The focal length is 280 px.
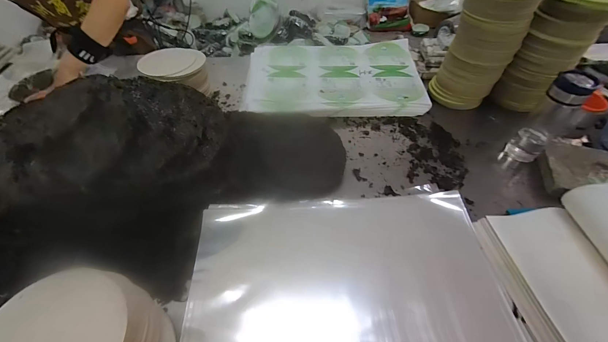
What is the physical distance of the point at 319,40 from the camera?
4.962ft

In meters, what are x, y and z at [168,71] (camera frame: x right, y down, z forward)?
(-0.353, -0.260, 0.731)

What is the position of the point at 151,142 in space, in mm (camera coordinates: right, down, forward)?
(-235, -44, 430)

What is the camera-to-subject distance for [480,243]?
1.635 ft

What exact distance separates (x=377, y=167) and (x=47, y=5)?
108.4cm

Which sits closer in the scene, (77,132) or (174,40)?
(77,132)

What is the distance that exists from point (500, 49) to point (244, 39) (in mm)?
1222

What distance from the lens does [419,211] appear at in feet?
1.810

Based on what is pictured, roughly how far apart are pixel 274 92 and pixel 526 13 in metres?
0.610

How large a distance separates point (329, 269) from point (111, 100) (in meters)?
0.517

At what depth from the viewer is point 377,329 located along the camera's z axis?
1.800 feet

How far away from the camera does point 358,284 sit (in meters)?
0.592

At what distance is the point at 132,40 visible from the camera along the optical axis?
3.248 feet

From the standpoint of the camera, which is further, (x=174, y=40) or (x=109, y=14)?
(x=174, y=40)

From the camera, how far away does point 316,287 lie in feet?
2.032

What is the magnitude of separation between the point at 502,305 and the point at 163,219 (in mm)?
586

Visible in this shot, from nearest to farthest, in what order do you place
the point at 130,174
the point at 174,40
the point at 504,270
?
the point at 130,174 < the point at 504,270 < the point at 174,40

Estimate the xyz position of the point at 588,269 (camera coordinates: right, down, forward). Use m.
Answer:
(0.459, 0.159, 0.450)

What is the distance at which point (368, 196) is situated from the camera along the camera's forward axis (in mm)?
616

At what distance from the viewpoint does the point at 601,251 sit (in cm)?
44.6

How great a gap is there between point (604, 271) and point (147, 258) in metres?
0.752

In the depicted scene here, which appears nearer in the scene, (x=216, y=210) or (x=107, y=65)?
(x=216, y=210)

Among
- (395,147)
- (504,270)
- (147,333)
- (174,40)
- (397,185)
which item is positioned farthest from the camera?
(174,40)
